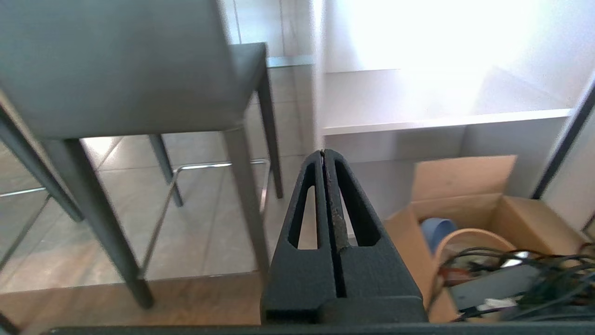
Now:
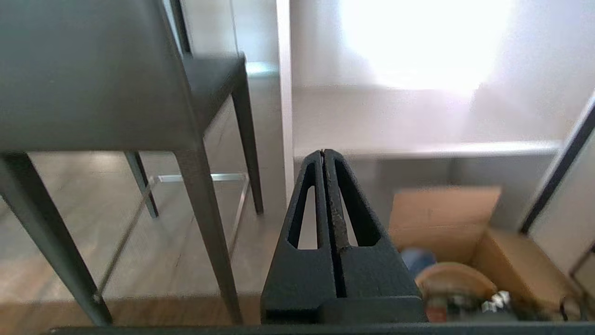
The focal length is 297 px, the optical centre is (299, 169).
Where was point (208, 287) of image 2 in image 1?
[239, 266]
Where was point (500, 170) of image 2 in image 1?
[511, 142]
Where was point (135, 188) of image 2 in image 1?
[159, 180]
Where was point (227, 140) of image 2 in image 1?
hidden
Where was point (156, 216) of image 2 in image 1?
[181, 205]
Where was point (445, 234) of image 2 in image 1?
[463, 203]
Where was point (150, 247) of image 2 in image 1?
[180, 233]
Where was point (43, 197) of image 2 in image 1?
[95, 182]
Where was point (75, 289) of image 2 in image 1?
[124, 270]
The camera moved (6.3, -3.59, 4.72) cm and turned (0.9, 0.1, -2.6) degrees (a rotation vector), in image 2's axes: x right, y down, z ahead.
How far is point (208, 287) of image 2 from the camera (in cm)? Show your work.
Match in image 1: (239, 266)
Lens distortion: small
Corrected for the turn = (239, 266) rotated by (-0.9, -0.1, 2.6) degrees = (234, 268)
Shift in x = 234 - 208 = 26 px
Pixels from centre = 234 - 299 = -65 px
Depth = (focal length × move right - pixels from centre × move ahead) / shift = (297 × 6.3 - (-65) × 4.72) / 26 = (1871.1 - (-306.8)) / 26 = 2177.9 / 26 = 83.8 cm
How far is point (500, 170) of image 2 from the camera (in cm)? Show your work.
Match in image 1: (511, 142)
Lens distortion: small
Corrected for the turn = (511, 142) rotated by (-0.9, -0.1, 2.6) degrees = (511, 156)
Shift in y = 156 - 170 = -14 px
Pixels from centre = 156 - 169 = -13 px
Depth = (focal length × move down - pixels from centre × move ahead) / shift = (297 × (-3.59) - (-13) × 4.72) / (-14) = (-1066.23 - (-61.36)) / (-14) = -1004.87 / (-14) = 71.8 cm
